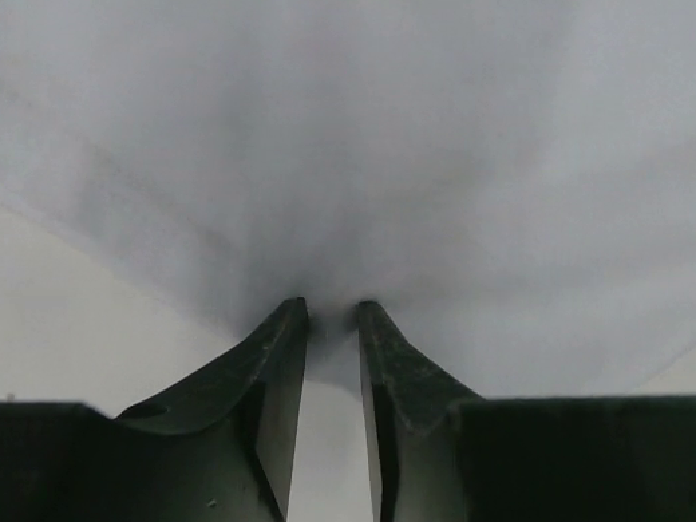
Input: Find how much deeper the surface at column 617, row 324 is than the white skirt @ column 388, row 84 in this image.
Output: approximately 3 cm
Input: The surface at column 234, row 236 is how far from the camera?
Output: approximately 14 cm
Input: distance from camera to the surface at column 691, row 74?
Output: approximately 12 cm
